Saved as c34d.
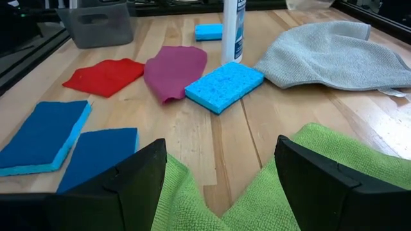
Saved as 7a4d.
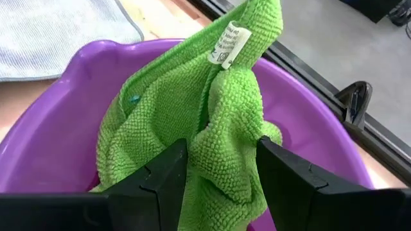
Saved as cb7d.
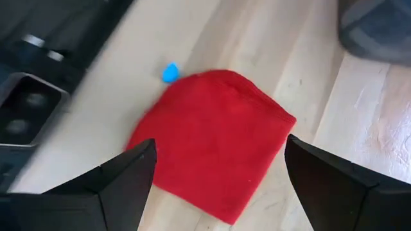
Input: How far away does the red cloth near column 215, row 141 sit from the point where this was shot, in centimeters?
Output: 15.9 centimeters.
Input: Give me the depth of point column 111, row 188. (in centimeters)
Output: 6.4 centimeters.
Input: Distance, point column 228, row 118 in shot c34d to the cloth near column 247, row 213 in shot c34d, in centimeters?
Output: 13.2 centimeters.
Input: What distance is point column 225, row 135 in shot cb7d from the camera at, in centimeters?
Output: 16.0 centimeters.
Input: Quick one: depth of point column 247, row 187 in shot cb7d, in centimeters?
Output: 15.7 centimeters.
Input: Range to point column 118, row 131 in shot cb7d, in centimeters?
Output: 15.5 centimeters.
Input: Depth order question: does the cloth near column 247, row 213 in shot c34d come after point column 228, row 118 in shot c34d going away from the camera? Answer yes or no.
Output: No.
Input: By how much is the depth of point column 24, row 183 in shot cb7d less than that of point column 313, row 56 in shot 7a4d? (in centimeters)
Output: 142.0 centimeters.
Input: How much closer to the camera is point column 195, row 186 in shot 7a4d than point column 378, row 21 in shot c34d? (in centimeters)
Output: 37.3 centimeters.
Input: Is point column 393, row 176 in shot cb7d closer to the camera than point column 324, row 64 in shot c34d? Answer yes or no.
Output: Yes.
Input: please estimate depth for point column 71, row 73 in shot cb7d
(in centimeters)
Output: 15.0 centimeters.
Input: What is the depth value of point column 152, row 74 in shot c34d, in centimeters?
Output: 34.4 centimeters.
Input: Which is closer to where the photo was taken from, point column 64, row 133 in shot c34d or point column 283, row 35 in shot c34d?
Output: Point column 64, row 133 in shot c34d.
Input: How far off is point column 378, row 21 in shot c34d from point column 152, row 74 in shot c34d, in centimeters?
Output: 53.2 centimeters.
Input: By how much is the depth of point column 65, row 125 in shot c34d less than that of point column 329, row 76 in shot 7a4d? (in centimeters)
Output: 124.3 centimeters.
